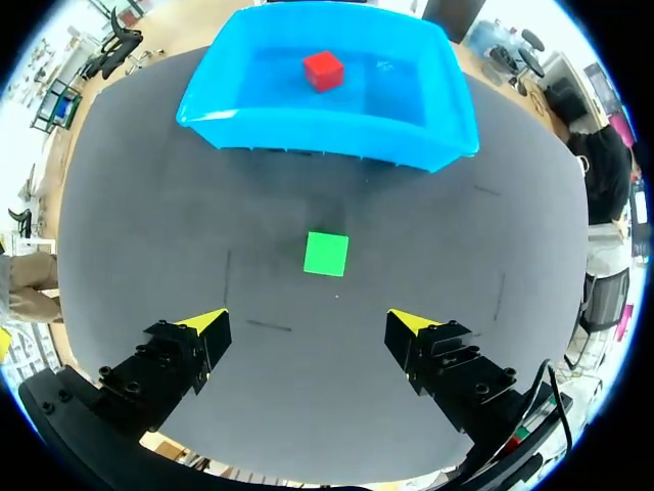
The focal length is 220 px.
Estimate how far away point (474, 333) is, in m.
0.176
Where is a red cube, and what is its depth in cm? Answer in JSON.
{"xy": [323, 69], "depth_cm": 15.7}
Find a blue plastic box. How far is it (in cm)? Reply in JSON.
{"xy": [401, 109], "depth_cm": 18.2}
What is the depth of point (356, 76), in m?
0.184
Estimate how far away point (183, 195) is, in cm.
19.3
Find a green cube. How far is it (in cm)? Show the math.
Location: (325, 256)
Edge pixels: (305, 251), (346, 256)
Span in pixels = sqrt((346 - 305)^2 + (256 - 251)^2) = 41 px
True span: about 3.0 cm
Depth = focal length * true span / span in pixels = 220 * 3.0 / 41 = 16.1 cm
